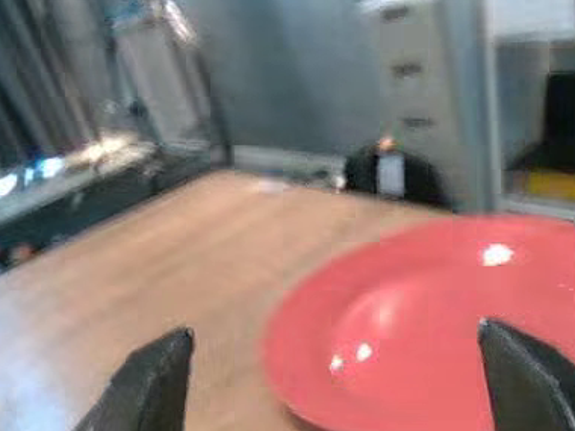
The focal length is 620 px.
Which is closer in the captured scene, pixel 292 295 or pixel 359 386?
pixel 359 386

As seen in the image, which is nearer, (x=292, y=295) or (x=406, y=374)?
(x=406, y=374)

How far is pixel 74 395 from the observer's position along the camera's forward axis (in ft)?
1.346

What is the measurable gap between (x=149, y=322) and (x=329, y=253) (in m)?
0.156

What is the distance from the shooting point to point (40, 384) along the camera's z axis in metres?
0.439

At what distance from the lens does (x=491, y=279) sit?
1.266ft

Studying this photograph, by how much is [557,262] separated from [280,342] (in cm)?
17.6

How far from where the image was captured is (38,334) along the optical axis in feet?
1.710

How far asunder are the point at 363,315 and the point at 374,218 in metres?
0.184

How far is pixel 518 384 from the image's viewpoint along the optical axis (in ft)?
0.302

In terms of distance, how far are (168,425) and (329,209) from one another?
527mm

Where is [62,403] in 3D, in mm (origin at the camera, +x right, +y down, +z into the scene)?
(-150, 126, 405)

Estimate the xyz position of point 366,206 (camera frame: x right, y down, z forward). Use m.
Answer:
(0.075, -0.008, 0.586)

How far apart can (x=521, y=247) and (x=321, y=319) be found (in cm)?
14.0

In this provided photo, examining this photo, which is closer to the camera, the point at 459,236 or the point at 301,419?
the point at 301,419

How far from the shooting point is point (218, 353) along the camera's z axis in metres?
0.405

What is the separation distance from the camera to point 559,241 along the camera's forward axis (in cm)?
39.2

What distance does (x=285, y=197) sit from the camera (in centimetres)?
69.1

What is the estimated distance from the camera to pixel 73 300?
57.5cm

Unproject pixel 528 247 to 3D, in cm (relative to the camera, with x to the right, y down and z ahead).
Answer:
(15.7, 2.1, 40.0)

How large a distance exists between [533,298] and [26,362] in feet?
1.237
